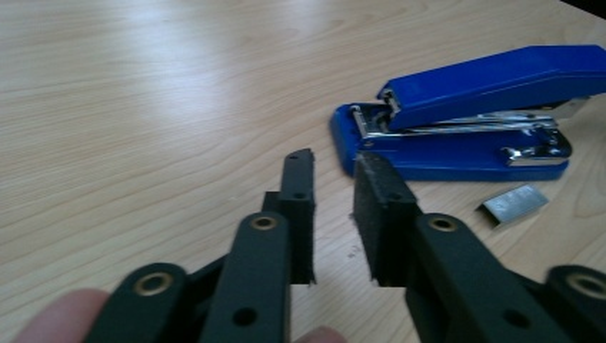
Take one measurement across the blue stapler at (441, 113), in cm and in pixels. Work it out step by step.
True size ≈ 13.1 cm
Endpoints: (335, 113), (572, 113)
Apparent size = 572 - 335 = 237 px
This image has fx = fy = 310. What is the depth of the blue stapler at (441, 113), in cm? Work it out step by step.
Depth = focal length × true size / apparent size = 310 × 13.1 / 237 = 17.1 cm
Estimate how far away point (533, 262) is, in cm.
13.9
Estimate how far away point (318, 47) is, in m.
0.24
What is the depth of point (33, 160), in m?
0.14
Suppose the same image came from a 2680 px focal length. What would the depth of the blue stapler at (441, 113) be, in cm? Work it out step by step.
Depth = focal length × true size / apparent size = 2680 × 13.1 / 237 = 148.1 cm
